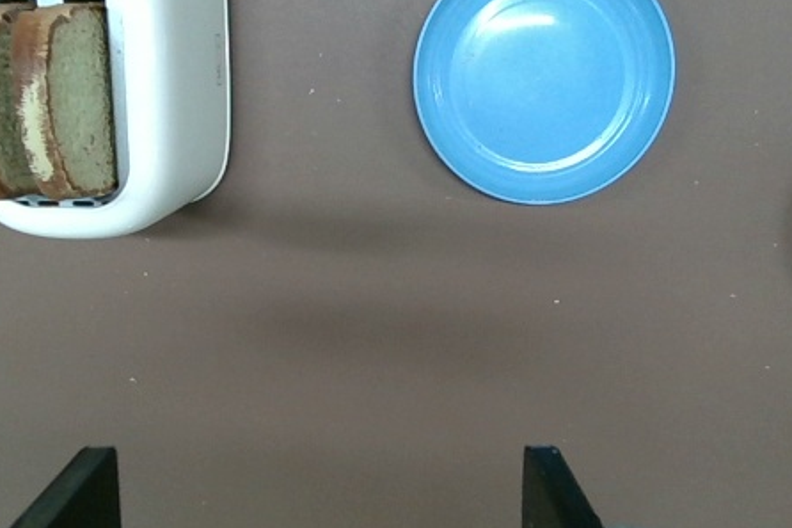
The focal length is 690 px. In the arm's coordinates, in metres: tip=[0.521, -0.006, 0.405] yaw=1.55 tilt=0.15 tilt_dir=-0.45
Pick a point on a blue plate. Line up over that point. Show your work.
Blue plate: pixel (544, 52)
Spot straight below the gripper: (384, 164)
Error right in the image ≈ 0.125 m
Error up in the image ≈ 0.089 m
Image right, in the arm's axes = (cos(yaw), sin(yaw)) = (cos(1.55), sin(1.55)) = (0.021, 1.000)
Image up, in the arm's axes = (-sin(yaw), cos(yaw)) = (-1.000, 0.021)
Move = error right * image right + error up * image up = 0.125 * (0.021, 1.000) + 0.089 * (-1.000, 0.021) = (-0.086, 0.127) m
New position = tip + move = (0.521, -0.006) + (-0.086, 0.127) = (0.435, 0.121) m
Distance to move = sqrt((-0.086)^2 + 0.127^2) = 0.153 m
Lined up already (within 0.02 m)? 0.153 >= 0.02, so no
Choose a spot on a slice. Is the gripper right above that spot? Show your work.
Slice: pixel (63, 77)
Spot straight below the gripper: (384, 164)
Error right in the image ≈ -0.159 m
Error up in the image ≈ 0.084 m
Image right, in the arm's axes = (cos(yaw), sin(yaw)) = (cos(1.55), sin(1.55)) = (0.021, 1.000)
Image up, in the arm's axes = (-sin(yaw), cos(yaw)) = (-1.000, 0.021)
Move = error right * image right + error up * image up = -0.159 * (0.021, 1.000) + 0.084 * (-1.000, 0.021) = (-0.087, -0.157) m
New position = tip + move = (0.521, -0.006) + (-0.087, -0.157) = (0.434, -0.163) m
Distance to move = sqrt((-0.087)^2 + (-0.157)^2) = 0.179 m
Lined up (within 0.02 m)? 0.179 >= 0.02, so no
